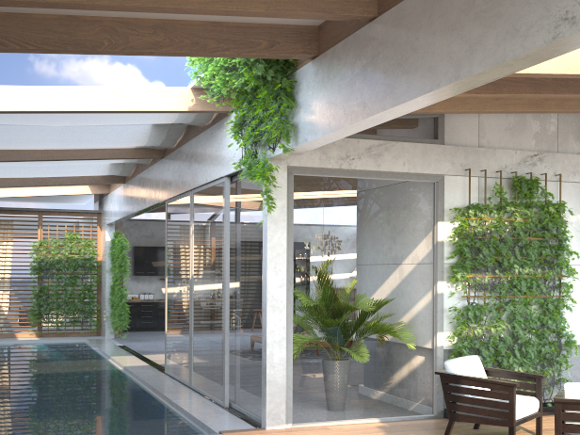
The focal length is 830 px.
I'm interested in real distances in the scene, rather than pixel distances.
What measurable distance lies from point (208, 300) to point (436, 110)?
3923 mm

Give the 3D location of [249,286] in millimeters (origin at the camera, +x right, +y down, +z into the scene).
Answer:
(-453, 768, 9246)

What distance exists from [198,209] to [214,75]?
3375 mm

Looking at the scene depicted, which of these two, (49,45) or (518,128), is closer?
(49,45)

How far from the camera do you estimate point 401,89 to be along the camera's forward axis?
18.6 ft

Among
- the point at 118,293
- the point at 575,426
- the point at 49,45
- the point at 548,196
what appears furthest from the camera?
the point at 118,293

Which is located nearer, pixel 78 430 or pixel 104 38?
pixel 104 38

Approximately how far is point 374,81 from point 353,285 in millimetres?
3136

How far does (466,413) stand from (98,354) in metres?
10.7

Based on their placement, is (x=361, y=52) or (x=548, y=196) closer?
(x=361, y=52)

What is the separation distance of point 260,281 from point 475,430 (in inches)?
106

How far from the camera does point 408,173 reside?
8954mm

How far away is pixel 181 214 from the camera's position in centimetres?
1228

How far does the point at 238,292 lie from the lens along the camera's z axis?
9.64 meters

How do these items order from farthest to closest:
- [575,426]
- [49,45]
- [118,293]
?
[118,293]
[49,45]
[575,426]

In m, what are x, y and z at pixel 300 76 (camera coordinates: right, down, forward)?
(0.10, -1.25, 7.55)

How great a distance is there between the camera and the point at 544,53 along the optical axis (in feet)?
14.1

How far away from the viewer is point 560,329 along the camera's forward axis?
30.4 ft

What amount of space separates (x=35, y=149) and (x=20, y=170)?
9.92 ft

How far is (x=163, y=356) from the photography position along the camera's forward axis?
15836 mm

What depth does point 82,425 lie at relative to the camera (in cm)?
900

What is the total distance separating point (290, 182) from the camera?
850 cm

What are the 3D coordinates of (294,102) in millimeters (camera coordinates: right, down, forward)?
(41, -1046, 7695)
